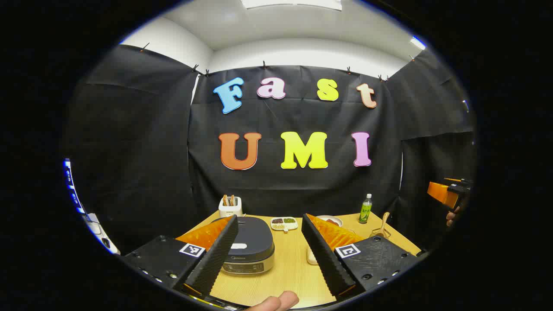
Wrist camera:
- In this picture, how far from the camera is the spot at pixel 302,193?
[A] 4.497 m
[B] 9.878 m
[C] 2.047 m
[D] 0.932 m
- D
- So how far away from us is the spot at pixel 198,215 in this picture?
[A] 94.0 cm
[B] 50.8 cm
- A
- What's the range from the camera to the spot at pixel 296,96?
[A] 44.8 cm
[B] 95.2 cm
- B
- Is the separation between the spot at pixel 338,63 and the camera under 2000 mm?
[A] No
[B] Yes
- B
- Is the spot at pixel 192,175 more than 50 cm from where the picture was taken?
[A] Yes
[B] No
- A
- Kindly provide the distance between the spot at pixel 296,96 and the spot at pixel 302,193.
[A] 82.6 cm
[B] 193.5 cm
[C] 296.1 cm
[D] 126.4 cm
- A
